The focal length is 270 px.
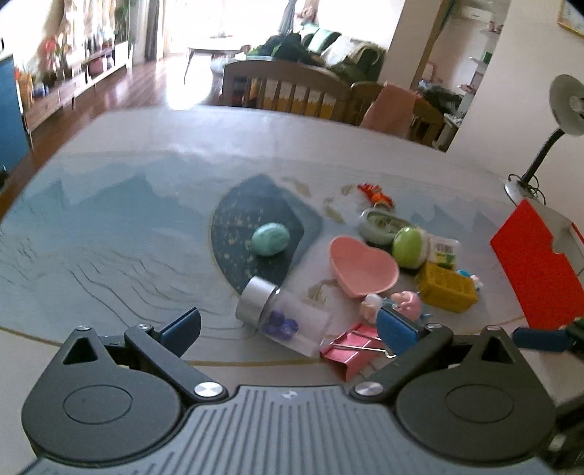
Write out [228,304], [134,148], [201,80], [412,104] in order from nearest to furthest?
1. [228,304]
2. [134,148]
3. [412,104]
4. [201,80]

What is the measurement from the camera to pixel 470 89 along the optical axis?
2125 millimetres

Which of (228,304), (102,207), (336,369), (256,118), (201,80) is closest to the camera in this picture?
(336,369)

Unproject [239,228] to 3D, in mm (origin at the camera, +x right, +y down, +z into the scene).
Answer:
(-51, -17, 281)

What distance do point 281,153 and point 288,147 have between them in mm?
27

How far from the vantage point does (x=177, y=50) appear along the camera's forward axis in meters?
3.309

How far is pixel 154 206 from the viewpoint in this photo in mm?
278

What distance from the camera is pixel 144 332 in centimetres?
8.6

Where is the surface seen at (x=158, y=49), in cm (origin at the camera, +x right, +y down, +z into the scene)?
(-203.3, -302.2, 309.6)

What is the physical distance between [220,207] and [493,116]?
45.52 inches

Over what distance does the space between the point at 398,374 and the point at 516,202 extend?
74.9cm

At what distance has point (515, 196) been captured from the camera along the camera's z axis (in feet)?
1.756

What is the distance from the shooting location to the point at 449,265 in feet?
0.879

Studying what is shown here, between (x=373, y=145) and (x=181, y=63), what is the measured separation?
411.1 cm

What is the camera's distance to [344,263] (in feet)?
0.837

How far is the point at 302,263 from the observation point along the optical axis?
0.268 m

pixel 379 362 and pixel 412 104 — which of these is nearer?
pixel 379 362

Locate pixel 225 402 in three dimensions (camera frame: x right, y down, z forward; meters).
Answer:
(-0.015, 0.037, 0.056)

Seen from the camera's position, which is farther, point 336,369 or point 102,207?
point 102,207

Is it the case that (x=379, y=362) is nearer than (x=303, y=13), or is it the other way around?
(x=379, y=362)

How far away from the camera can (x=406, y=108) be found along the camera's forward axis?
0.902 meters

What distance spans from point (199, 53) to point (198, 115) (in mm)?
2883

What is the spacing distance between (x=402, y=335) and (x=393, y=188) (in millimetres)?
343
